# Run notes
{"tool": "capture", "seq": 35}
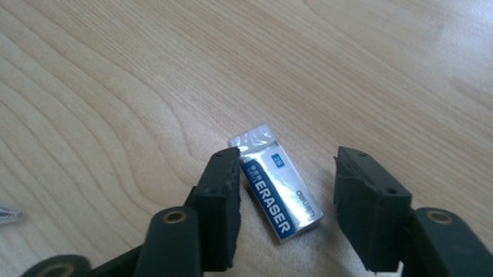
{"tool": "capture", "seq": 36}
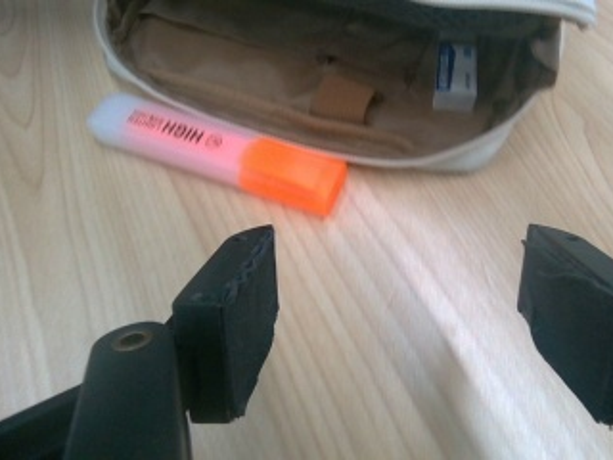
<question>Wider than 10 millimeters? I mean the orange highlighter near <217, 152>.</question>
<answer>yes</answer>
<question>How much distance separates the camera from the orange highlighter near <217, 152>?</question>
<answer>175 millimeters</answer>
